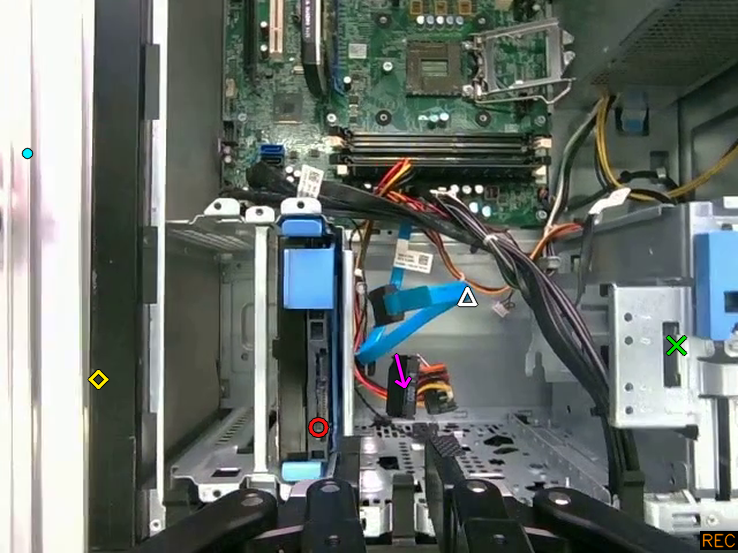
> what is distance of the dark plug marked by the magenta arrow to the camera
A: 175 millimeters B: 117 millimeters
A
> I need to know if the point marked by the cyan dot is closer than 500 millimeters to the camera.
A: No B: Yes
B
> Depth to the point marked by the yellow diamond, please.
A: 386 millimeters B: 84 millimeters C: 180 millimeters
C
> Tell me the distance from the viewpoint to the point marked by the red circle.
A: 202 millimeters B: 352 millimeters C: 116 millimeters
A
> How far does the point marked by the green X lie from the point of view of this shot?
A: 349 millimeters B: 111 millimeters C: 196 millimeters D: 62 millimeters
C
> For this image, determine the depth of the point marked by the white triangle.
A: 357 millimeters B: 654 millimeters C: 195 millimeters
C
